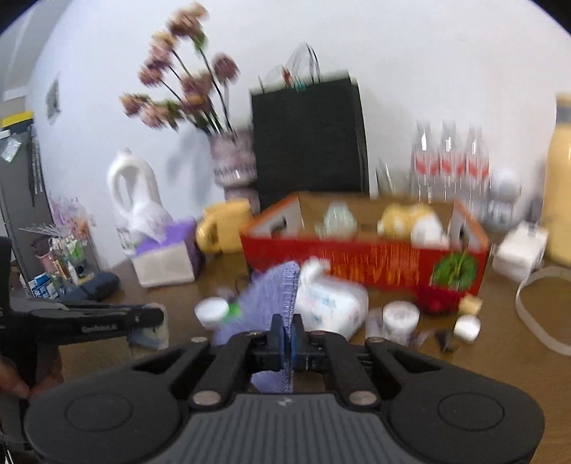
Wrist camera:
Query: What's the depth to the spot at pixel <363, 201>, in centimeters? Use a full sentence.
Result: The spot at pixel <363, 201> has a depth from the camera of 49.4 cm.
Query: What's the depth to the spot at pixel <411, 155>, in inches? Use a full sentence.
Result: The camera is separated from the spot at pixel <411, 155> by 21.3 in.
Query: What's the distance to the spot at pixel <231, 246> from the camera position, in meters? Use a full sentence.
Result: The spot at pixel <231, 246> sits 0.501 m from the camera.
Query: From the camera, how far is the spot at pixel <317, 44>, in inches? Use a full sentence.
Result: The estimated depth of the spot at pixel <317, 44> from the camera is 20.0 in.
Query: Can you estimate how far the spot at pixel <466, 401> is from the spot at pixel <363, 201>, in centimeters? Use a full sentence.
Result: The real-world distance between the spot at pixel <363, 201> and the spot at pixel <466, 401> is approximately 48.3 cm.
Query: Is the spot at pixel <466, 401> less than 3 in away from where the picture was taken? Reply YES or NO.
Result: YES
